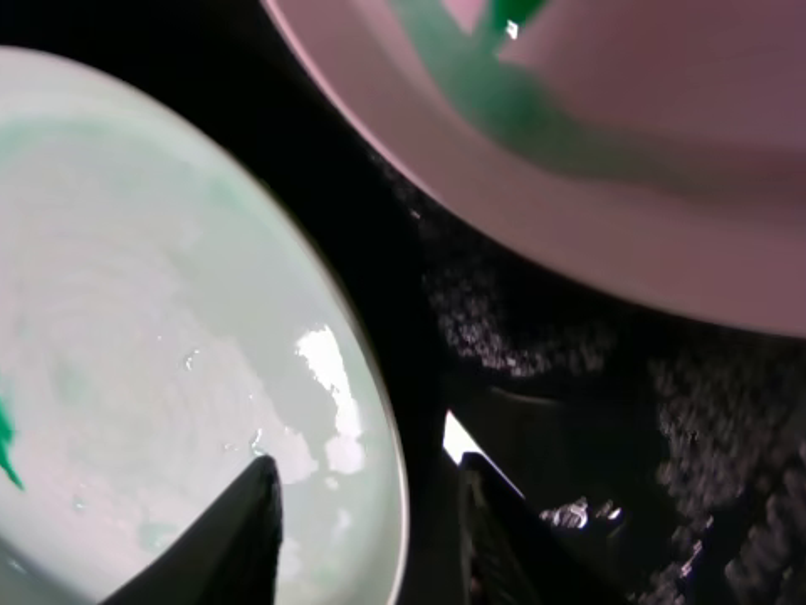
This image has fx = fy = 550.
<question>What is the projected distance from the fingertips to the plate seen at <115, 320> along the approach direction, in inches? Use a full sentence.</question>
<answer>Projected onto the approach axis, the distance from the fingertips to the plate seen at <115, 320> comes to 2.1in.</answer>
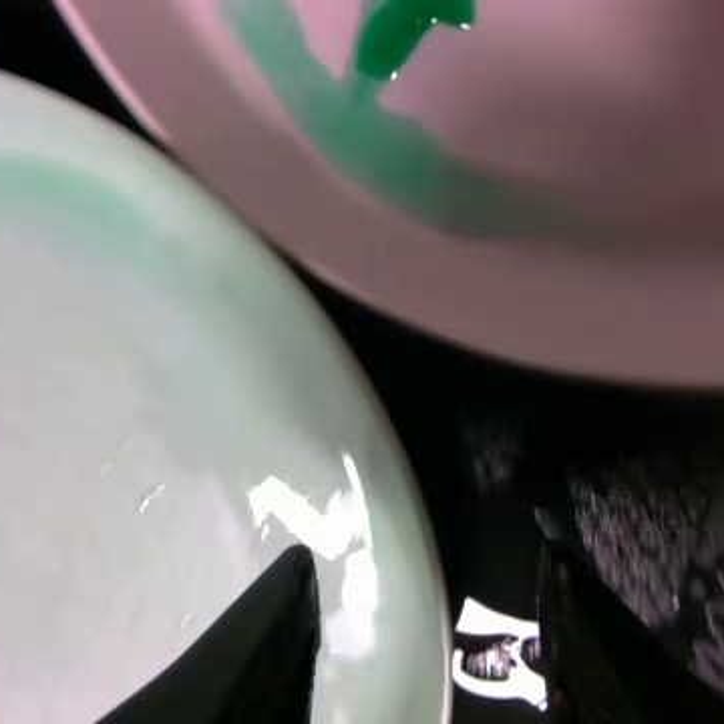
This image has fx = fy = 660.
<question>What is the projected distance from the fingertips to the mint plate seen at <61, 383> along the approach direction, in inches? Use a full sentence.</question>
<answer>Projected onto the approach axis, the distance from the fingertips to the mint plate seen at <61, 383> comes to 1.5in.</answer>
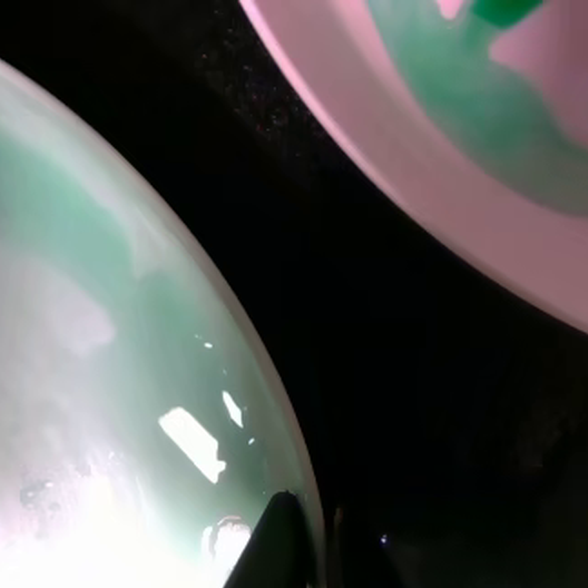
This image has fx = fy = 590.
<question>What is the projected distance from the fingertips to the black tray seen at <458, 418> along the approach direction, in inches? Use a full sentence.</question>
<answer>Projected onto the approach axis, the distance from the fingertips to the black tray seen at <458, 418> comes to 0.3in.</answer>
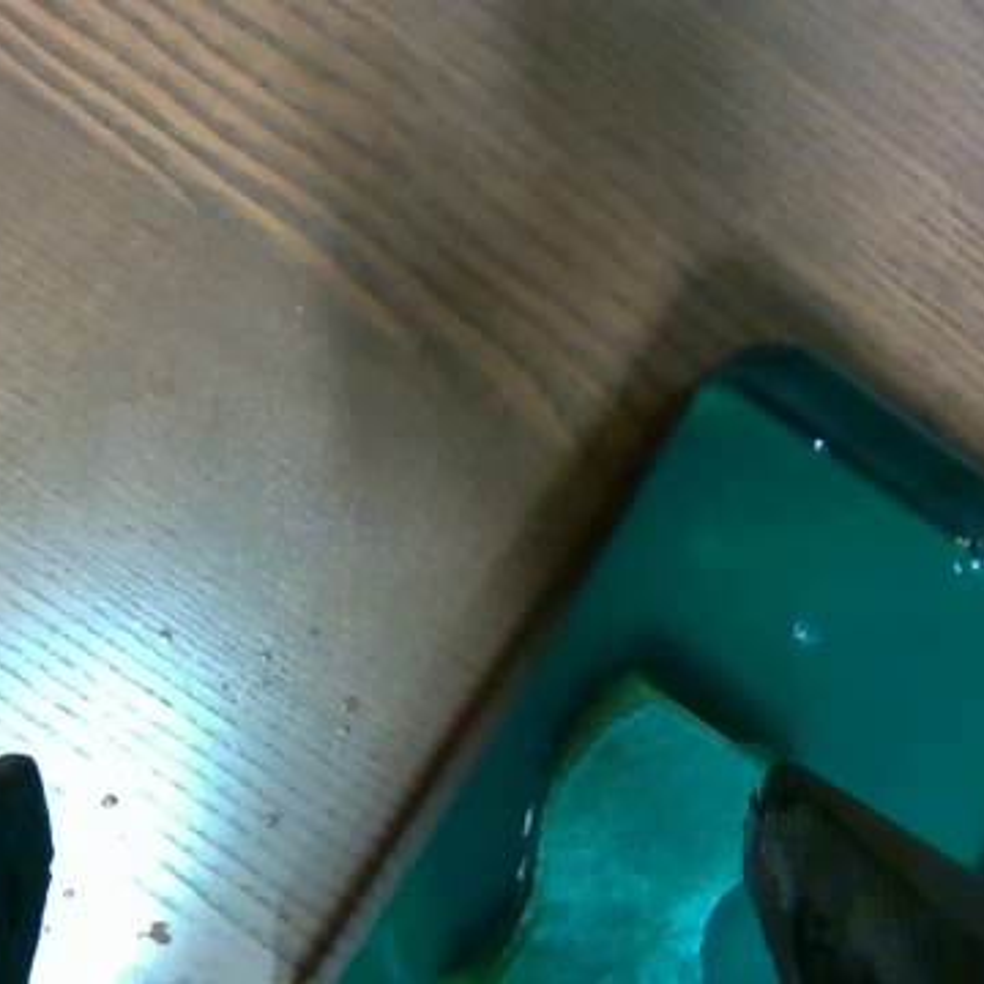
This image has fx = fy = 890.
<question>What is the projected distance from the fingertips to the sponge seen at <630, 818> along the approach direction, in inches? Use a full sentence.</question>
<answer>Projected onto the approach axis, the distance from the fingertips to the sponge seen at <630, 818> comes to 4.5in.</answer>
